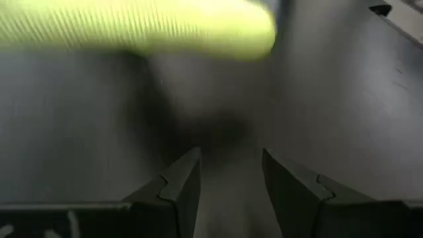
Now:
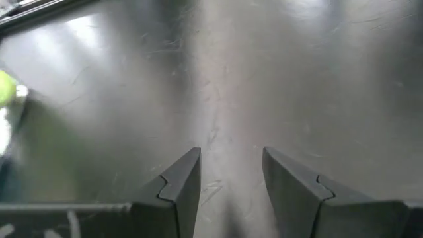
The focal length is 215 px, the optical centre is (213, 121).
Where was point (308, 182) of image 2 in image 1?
on the gripper
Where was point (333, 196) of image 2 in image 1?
on the gripper
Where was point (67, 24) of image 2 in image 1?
out of view
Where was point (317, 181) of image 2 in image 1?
on the gripper
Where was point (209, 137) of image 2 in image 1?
hidden
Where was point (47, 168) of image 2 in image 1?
out of view
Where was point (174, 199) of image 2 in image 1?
on the gripper
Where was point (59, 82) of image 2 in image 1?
out of view
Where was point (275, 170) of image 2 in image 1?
on the gripper
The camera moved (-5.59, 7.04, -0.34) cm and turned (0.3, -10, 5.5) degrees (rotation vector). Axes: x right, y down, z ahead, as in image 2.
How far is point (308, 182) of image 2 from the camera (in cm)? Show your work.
Match in image 1: it moves with the camera, so can't triangulate
Depth by eye ≈ 6.9 cm
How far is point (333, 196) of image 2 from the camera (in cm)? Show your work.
Match in image 1: it moves with the camera, so can't triangulate
Depth by eye ≈ 6.0 cm
